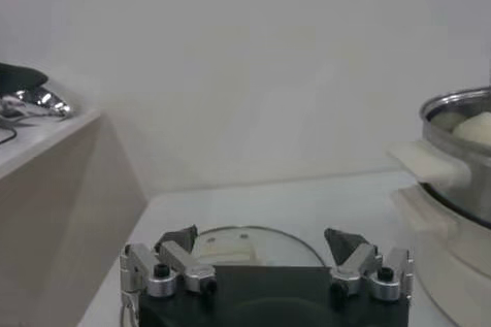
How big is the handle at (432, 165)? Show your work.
Actual span ≈ 8.1 cm
Opposite edges: (395, 145), (466, 185)
Span in the image = √((466 - 395)² + (185 - 145)²) = 81 px
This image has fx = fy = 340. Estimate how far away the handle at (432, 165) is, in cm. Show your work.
Depth = focal length · actual span / span in the image = 340 · 8.1 / 81 = 34.0 cm
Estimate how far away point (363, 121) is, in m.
0.696
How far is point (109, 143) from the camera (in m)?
0.738
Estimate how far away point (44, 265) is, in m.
0.865
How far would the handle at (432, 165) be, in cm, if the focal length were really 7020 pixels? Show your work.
Depth = focal length · actual span / span in the image = 7020 · 8.1 / 81 = 702.0 cm
